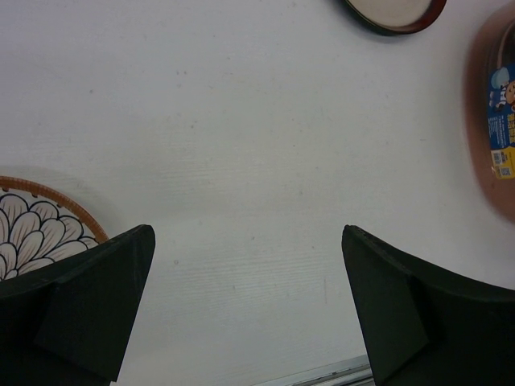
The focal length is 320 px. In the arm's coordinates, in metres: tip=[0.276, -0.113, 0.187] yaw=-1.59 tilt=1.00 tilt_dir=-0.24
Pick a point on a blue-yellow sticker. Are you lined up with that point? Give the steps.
Blue-yellow sticker: pixel (501, 86)
Where the gripper would land if lowered vertically: (196, 226)
Error right in the image ≈ 0.370 m
Error up in the image ≈ 0.174 m
Image right, in the arm's axes = (cos(yaw), sin(yaw)) = (cos(-1.59), sin(-1.59)) = (-0.019, -1.000)
Image up, in the arm's axes = (-sin(yaw), cos(yaw)) = (1.000, -0.019)
Move = error right × image right + error up × image up = 0.370 × (-0.019, -1.000) + 0.174 × (1.000, -0.019) = (0.167, -0.373) m
Goal = tip + move = (0.276, -0.113) + (0.167, -0.373) = (0.443, -0.486) m
Length of the move = √(0.167² + (-0.373)²) = 0.409 m
Lined up (within 0.02 m)? 0.409 ≥ 0.02, so no
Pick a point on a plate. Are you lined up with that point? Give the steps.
Plate: pixel (45, 228)
Where the gripper would land if lowered vertically: (196, 226)
Error right in the image ≈ -0.129 m
Error up in the image ≈ 0.000 m
Image right, in the arm's axes = (cos(yaw), sin(yaw)) = (cos(-1.59), sin(-1.59)) = (-0.019, -1.000)
Image up, in the arm's axes = (-sin(yaw), cos(yaw)) = (1.000, -0.019)
Move = error right × image right + error up × image up = -0.129 × (-0.019, -1.000) + 0.000 × (1.000, -0.019) = (0.002, 0.129) m
Goal = tip + move = (0.276, -0.113) + (0.002, 0.129) = (0.278, 0.016) m
Length of the move = √(0.002² + 0.129²) = 0.129 m
Lined up (within 0.02 m)? 0.129 ≥ 0.02, so no
